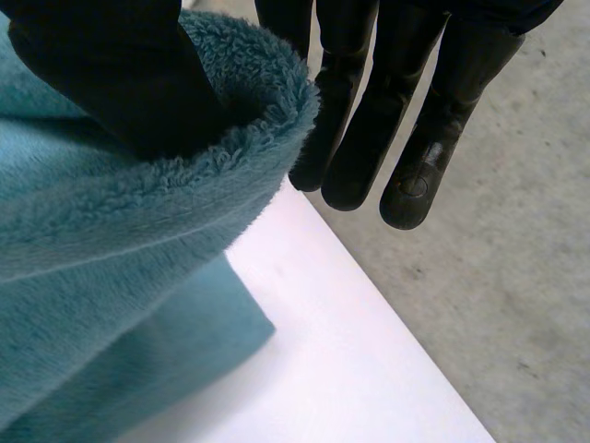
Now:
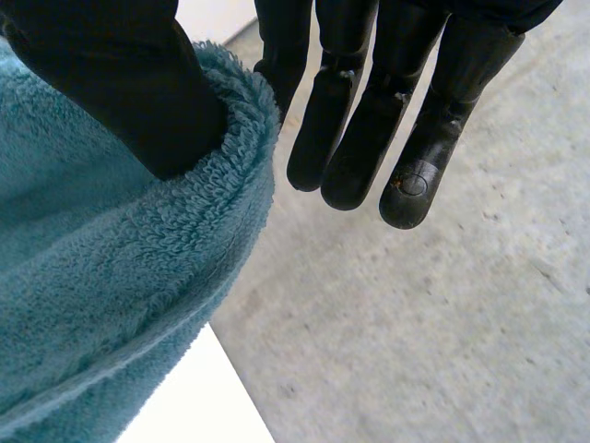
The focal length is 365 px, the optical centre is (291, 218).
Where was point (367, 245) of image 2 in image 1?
[505, 91]
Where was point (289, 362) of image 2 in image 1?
[412, 242]
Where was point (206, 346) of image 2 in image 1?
[318, 232]
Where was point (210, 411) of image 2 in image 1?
[334, 294]
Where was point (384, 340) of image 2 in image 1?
[535, 205]
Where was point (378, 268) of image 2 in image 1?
[523, 118]
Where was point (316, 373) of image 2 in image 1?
[447, 251]
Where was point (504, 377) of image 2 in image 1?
out of view
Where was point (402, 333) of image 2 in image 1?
[561, 195]
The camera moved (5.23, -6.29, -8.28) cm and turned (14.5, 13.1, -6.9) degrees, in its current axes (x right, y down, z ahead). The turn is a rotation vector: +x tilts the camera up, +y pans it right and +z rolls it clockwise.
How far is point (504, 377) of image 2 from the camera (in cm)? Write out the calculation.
In image 1: out of view, so can't triangulate
Estimated depth: about 59.4 cm
